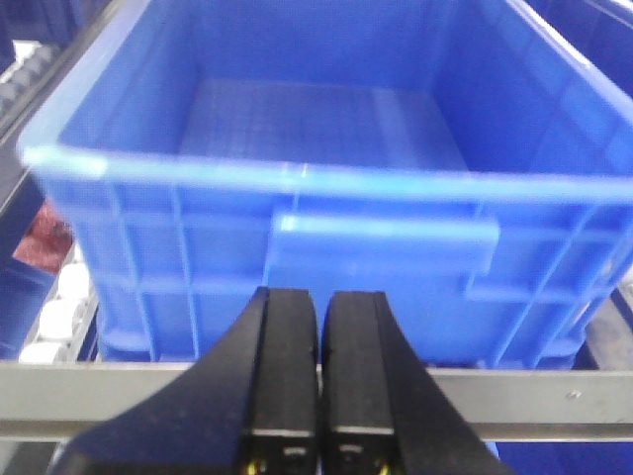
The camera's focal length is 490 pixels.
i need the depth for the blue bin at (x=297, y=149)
20.2 in
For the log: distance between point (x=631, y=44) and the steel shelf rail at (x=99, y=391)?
20.2 in
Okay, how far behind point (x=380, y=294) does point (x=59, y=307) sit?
9.8 in
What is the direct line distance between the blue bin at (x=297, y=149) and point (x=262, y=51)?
6.0 in
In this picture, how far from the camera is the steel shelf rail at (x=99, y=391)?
12.2 in
